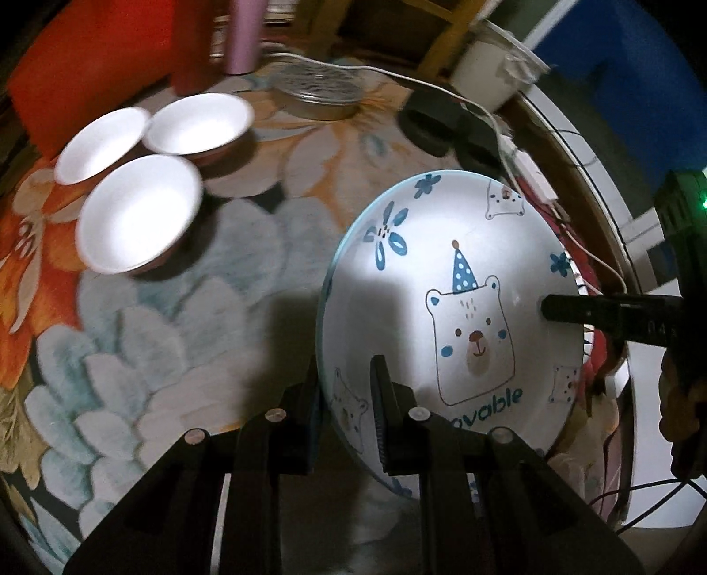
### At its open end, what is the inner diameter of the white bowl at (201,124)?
About 0.098 m

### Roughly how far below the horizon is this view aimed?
About 61°

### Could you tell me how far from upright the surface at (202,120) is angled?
About 55°

